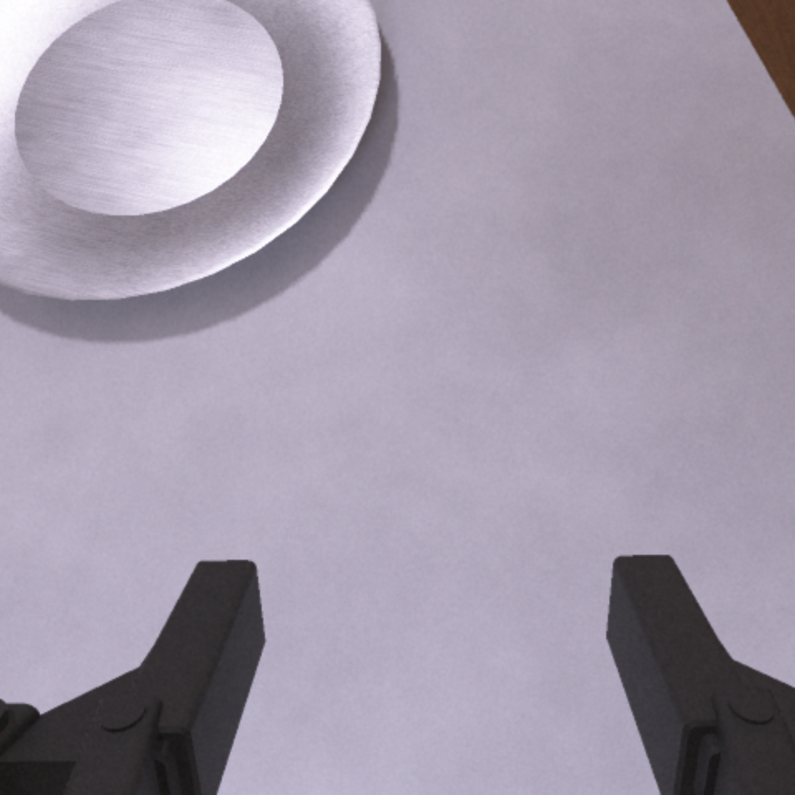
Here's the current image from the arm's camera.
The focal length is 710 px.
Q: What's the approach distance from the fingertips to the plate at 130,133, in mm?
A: About 271 mm
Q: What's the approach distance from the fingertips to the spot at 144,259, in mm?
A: About 216 mm
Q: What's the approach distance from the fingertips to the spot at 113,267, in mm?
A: About 214 mm
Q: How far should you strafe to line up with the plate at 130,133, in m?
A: 0.144 m left
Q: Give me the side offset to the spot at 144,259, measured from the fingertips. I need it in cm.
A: 12.4 cm left
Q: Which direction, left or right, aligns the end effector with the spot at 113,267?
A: Left
